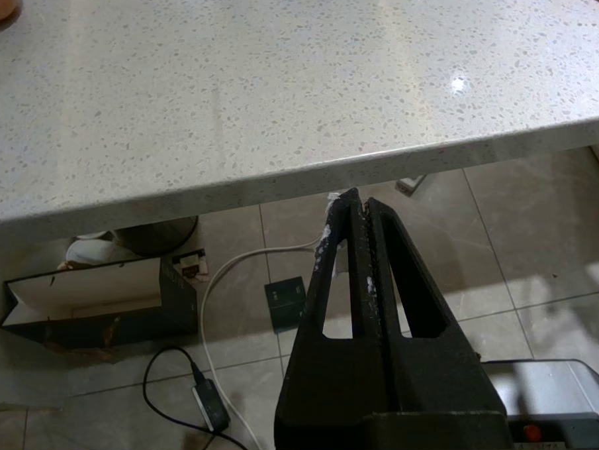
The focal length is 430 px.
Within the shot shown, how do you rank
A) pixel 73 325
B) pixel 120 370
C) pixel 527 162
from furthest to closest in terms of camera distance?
1. pixel 527 162
2. pixel 120 370
3. pixel 73 325

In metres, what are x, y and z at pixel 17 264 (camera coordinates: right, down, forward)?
(-0.614, 0.086, 0.968)

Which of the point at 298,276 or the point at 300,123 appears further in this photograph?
the point at 298,276

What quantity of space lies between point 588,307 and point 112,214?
114.0cm

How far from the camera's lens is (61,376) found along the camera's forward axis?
3.438 ft

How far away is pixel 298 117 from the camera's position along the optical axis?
0.297 m

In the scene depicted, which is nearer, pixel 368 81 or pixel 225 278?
pixel 368 81

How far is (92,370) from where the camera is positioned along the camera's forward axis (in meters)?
1.063

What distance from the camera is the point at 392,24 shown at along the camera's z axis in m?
0.330

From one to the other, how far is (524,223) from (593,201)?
21.3 cm

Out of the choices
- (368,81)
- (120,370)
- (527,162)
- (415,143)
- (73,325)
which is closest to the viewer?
(415,143)

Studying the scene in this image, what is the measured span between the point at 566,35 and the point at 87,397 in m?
1.150

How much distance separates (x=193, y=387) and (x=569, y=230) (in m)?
1.041

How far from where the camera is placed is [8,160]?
298 mm

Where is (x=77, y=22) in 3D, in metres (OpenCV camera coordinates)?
(-0.175, -0.160, 0.347)

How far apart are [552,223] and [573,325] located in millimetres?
273

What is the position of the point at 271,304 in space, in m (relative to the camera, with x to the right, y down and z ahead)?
(-0.070, 0.198, 1.092)

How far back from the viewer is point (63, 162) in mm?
294

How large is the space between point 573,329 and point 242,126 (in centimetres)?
105.6

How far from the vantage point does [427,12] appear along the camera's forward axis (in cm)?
33.4

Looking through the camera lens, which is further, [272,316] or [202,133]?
[272,316]

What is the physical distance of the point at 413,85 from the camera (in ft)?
0.998

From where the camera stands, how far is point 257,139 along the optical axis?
291 mm
